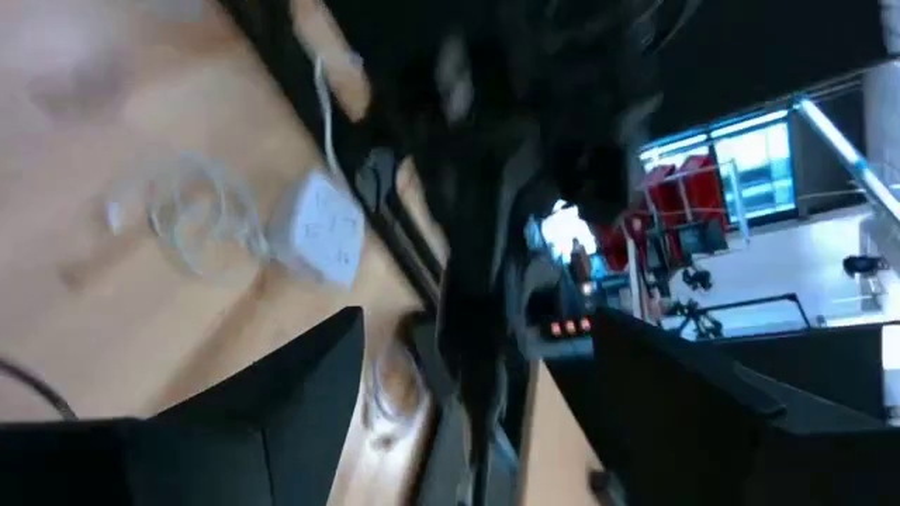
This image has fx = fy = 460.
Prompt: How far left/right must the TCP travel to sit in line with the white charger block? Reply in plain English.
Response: The TCP must translate sideways to align with the white charger block, by 149 mm left.

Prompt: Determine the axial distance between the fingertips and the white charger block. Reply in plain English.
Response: The gripper's remaining advance to be level with the white charger block is 361 mm.

